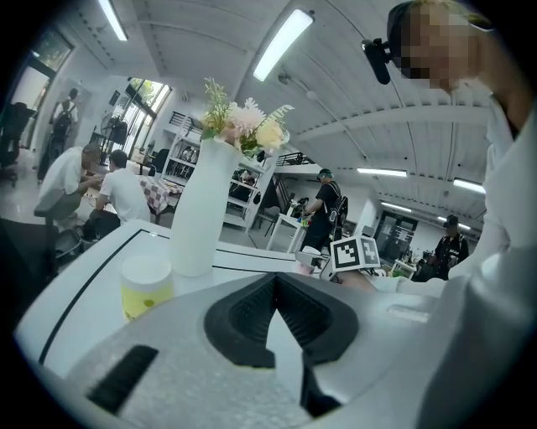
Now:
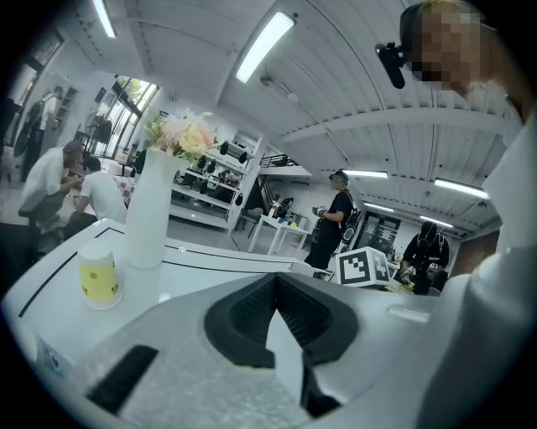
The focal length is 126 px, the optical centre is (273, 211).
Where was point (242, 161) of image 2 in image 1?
[259, 160]
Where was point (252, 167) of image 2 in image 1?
[269, 165]
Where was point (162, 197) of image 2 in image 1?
[221, 196]
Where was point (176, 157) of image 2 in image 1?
[242, 152]
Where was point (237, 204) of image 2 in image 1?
[255, 202]
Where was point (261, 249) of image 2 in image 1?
[279, 248]
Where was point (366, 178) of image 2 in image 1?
[384, 176]
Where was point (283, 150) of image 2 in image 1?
[299, 148]
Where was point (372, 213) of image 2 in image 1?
[389, 213]
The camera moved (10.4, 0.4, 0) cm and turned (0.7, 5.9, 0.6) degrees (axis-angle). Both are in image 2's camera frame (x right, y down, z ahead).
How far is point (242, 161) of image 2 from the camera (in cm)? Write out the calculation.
Match in image 1: (259, 160)
Lens distortion: small
Corrected for the turn = (259, 160) rotated by (-0.7, -5.9, -0.6) degrees = (245, 161)
Disparity in x = 245 − 242 = 3 px, too small to triangulate
Depth ≈ 248.5 cm
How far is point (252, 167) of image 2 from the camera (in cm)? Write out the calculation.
Match in image 1: (269, 165)
Lens distortion: small
Corrected for the turn = (269, 165) rotated by (-0.7, -5.9, -0.6) degrees = (255, 166)
Disparity in x = 255 − 252 = 3 px, too small to triangulate
Depth ≈ 299.4 cm
